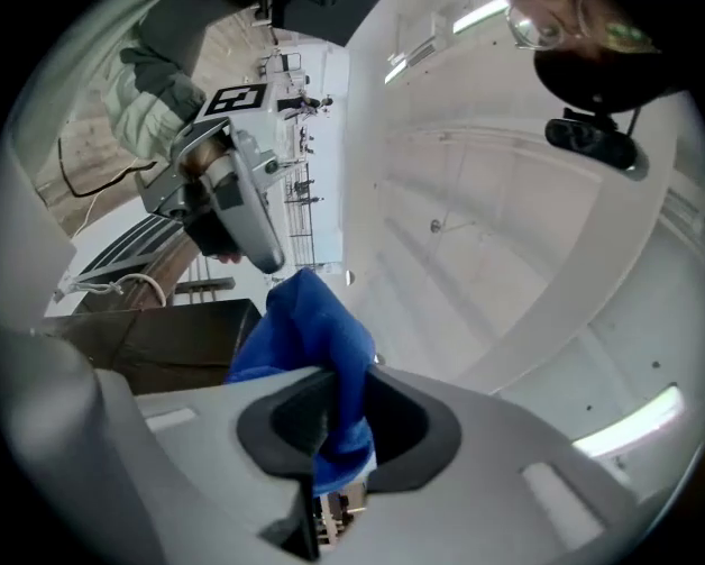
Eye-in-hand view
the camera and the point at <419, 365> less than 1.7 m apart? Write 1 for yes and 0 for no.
0

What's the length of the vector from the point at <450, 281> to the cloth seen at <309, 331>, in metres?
Approx. 3.18 m

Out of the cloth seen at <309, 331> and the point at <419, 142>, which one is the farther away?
The point at <419, 142>

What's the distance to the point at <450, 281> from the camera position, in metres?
Approx. 2.75 m

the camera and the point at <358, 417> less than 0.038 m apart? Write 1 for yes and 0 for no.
0

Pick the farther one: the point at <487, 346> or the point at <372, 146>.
The point at <372, 146>

